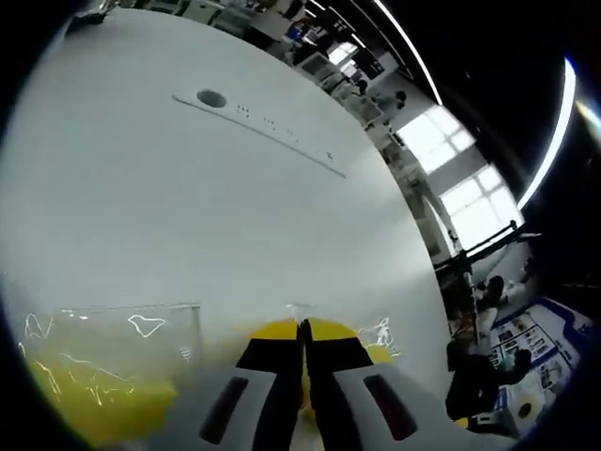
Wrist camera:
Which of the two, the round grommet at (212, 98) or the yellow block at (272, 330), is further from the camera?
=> the round grommet
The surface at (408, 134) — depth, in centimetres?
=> 447.9 cm
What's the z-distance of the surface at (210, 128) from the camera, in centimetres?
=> 17.1 cm
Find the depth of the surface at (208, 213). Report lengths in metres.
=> 0.131 m
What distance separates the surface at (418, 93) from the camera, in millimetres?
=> 4227 mm
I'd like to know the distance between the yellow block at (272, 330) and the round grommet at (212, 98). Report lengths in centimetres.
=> 25.9 cm
